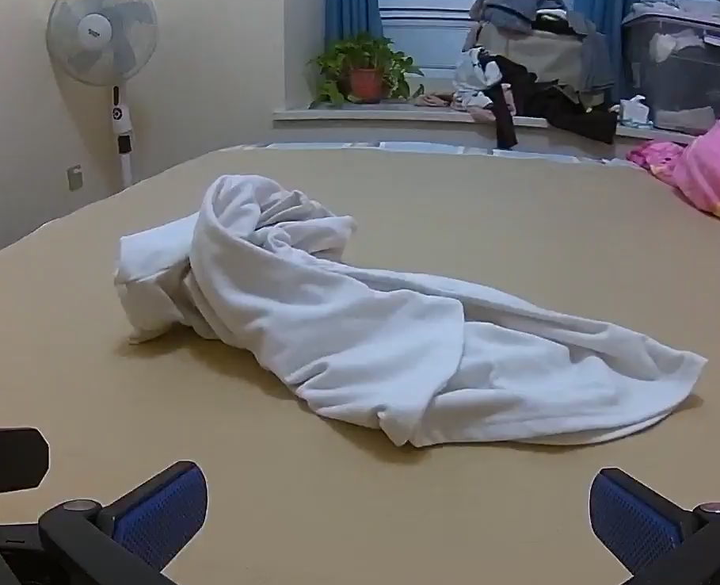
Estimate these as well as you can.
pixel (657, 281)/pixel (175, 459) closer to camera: Pixel (175, 459).
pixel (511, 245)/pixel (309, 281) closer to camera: Pixel (309, 281).
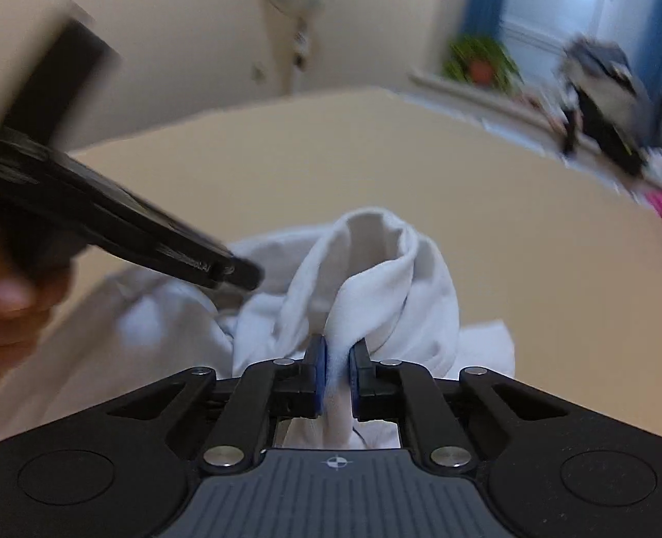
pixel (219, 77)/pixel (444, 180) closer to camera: Pixel (444, 180).
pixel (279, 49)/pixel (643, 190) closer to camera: Pixel (643, 190).
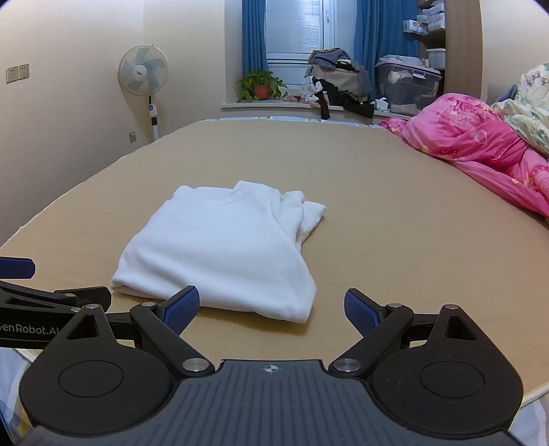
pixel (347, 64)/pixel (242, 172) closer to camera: Pixel (242, 172).
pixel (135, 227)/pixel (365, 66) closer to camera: Pixel (135, 227).
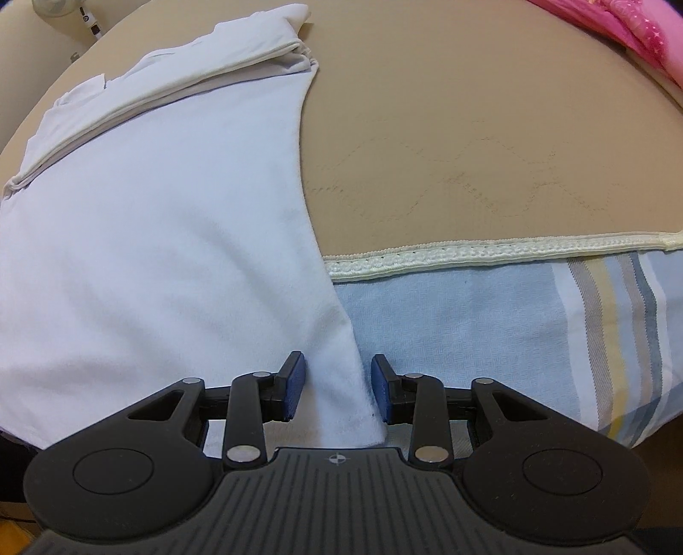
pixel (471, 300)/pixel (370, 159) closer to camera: Pixel (471, 300).
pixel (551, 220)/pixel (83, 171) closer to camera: Pixel (551, 220).
